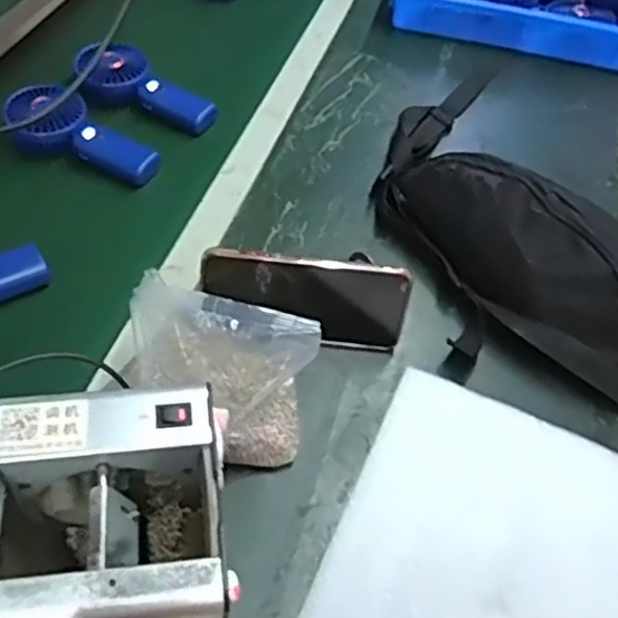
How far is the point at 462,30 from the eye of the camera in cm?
89.2

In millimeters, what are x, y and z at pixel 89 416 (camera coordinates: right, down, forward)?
(-122, 59, 383)

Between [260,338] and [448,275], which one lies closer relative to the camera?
[260,338]

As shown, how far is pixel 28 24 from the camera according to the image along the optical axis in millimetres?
880

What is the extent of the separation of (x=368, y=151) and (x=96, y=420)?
19.13 inches

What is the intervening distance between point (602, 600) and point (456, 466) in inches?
4.79

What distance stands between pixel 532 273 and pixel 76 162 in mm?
466

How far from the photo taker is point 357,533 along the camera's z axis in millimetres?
506

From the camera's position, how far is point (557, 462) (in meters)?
0.551

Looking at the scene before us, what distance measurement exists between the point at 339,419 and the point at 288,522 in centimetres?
9.4

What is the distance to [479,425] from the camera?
22.13 inches

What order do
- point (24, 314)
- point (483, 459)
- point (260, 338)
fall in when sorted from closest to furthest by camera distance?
point (260, 338)
point (483, 459)
point (24, 314)

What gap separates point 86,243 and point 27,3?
1.383 feet

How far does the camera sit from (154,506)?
0.443 m

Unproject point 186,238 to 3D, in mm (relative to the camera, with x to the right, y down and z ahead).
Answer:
(-119, -69, 655)

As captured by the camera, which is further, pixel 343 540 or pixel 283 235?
pixel 283 235

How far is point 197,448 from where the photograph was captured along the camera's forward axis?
38.4 cm

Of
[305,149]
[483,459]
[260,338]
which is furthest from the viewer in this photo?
[305,149]

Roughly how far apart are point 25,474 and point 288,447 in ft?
0.664

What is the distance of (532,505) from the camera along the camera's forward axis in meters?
0.534

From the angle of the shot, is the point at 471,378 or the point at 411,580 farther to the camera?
the point at 471,378

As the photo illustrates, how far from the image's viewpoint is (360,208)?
707 mm

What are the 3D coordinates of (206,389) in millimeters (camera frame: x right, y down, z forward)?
(-60, 46, 402)
